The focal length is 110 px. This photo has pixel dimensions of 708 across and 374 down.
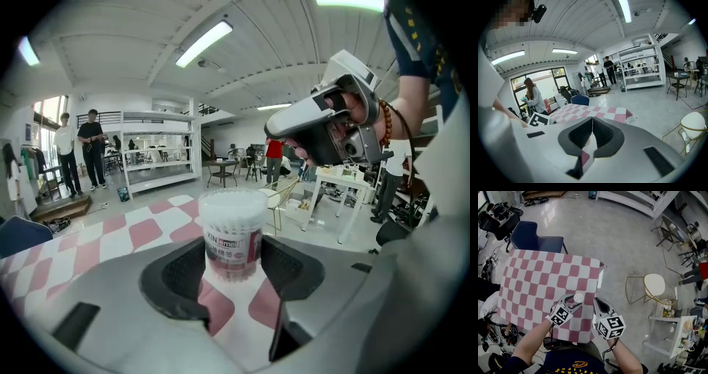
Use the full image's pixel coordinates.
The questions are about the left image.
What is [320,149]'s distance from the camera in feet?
0.446

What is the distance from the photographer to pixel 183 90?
250.9 centimetres

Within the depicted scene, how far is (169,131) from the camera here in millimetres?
2319

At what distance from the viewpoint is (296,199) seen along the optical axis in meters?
1.647

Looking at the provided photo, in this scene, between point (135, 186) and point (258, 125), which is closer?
point (135, 186)

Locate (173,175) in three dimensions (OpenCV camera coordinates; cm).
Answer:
(-191.0, -32.6, 324.5)

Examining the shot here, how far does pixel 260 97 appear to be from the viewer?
3236 millimetres

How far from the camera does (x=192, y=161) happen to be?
3.349 m

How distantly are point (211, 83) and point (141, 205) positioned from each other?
11.757 ft

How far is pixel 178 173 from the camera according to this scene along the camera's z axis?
11.171 feet

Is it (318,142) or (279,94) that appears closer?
(318,142)

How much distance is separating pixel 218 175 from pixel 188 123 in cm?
204.7

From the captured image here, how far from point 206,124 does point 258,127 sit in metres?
2.980

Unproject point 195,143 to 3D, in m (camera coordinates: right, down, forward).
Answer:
(-1.152, -1.281, 3.173)

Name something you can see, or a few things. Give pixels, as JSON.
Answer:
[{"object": "cotton swab container", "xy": [232, 237]}, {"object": "white lid", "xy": [232, 201]}]

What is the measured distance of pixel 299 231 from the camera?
4.151ft

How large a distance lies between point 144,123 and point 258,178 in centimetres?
747.3

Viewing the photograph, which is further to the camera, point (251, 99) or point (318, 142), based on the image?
point (251, 99)
